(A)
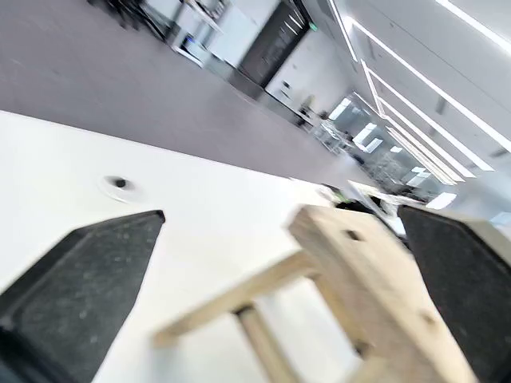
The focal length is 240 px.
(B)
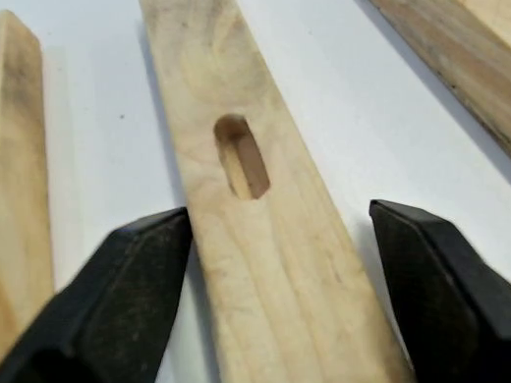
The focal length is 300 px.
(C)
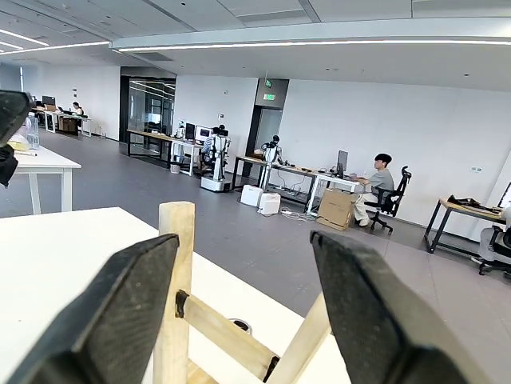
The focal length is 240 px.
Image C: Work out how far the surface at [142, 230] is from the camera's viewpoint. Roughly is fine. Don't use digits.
Six hundred thirty-one millimetres
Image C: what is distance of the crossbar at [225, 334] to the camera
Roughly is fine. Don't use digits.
One hundred seventy-four millimetres
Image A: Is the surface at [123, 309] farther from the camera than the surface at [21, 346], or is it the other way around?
The surface at [123, 309]
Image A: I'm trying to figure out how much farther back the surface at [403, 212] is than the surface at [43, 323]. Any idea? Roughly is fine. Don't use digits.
Forty-nine millimetres
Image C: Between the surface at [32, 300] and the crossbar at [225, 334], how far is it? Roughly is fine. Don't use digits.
Three hundred sixty-eight millimetres
